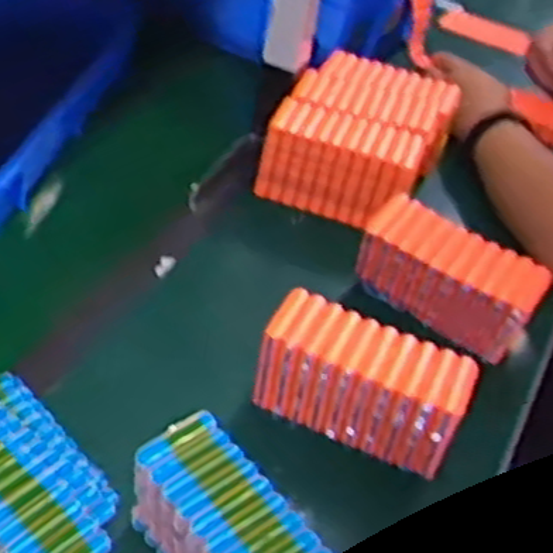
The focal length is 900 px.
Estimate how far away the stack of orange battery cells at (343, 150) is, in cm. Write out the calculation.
Edges: (272, 116), (434, 166)
Physical size ~ 19.6 cm
Size in pixels = sqrt((434 - 272)**2 + (166 - 116)**2) = 170 px
Distance from the camera = focal length * physical size / size in pixels = 900 * 19.6 / 170 = 103.8 cm
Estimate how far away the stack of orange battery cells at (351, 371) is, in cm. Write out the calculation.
Edges: (261, 337), (462, 420)
Physical size ~ 17.6 cm
Size in pixels = sqrt((462 - 261)**2 + (420 - 337)**2) = 217 px
Distance from the camera = focal length * physical size / size in pixels = 900 * 17.6 / 217 = 73.0 cm
